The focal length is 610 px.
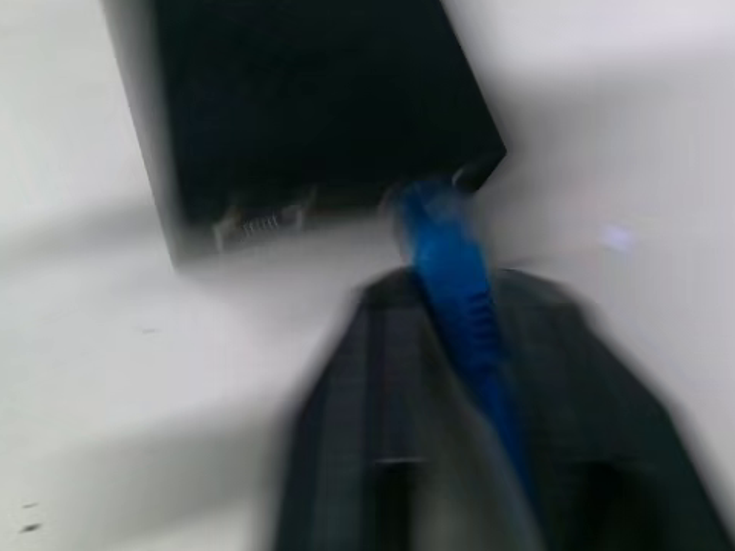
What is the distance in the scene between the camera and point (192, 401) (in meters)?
0.089

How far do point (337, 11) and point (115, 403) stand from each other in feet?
0.231

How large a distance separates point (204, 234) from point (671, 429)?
70mm

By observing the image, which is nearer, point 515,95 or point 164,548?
point 164,548

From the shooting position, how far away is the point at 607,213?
110 mm

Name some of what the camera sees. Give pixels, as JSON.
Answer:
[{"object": "blue Ethernet cable", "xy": [447, 280]}]

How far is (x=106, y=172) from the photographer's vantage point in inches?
3.97

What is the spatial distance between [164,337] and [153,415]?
0.038ft

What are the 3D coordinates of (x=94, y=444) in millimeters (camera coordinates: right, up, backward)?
(-38, -24, -86)

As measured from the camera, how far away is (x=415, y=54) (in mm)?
99

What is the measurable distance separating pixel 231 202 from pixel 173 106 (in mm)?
18

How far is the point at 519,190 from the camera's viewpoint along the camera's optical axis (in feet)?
0.361

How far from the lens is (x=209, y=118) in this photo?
0.298ft

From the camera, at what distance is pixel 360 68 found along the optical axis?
0.319 ft

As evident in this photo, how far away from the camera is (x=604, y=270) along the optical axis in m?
0.105

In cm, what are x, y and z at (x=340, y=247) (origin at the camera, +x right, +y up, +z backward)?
(-0.4, 0.5, -9.8)
